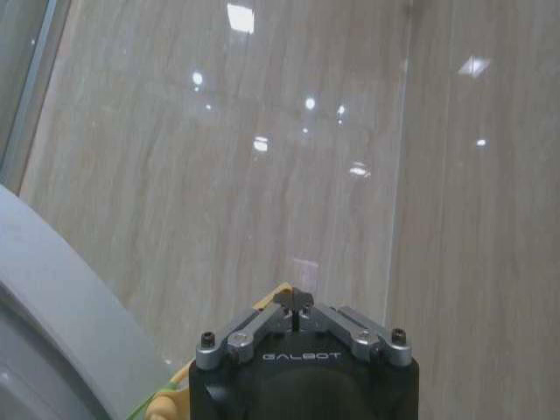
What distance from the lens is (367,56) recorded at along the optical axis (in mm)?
838

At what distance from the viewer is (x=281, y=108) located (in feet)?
2.673

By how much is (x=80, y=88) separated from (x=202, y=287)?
0.579 metres

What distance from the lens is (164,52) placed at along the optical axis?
839 millimetres

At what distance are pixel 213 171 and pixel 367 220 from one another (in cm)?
44.5

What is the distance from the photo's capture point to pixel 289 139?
80.4 centimetres

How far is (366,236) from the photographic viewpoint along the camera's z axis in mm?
773

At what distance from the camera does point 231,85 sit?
2.707 feet

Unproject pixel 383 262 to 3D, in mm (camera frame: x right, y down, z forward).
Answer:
(271, 96, 763)

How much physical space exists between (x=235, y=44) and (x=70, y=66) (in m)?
0.501

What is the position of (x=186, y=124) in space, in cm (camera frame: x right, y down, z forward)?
(-28.0, -19.7, 81.3)

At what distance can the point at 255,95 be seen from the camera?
0.820 meters

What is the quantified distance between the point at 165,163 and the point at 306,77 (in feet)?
1.467

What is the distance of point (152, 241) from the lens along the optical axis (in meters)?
0.773
